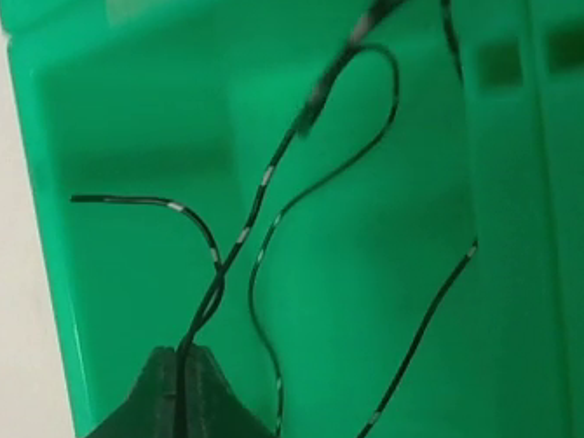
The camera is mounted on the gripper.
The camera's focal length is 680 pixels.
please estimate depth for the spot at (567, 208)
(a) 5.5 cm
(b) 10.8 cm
(b)
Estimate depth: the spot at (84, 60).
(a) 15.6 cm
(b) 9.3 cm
(a)
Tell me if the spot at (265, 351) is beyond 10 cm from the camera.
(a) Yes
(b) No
(a)
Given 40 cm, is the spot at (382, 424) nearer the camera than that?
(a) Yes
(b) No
(a)
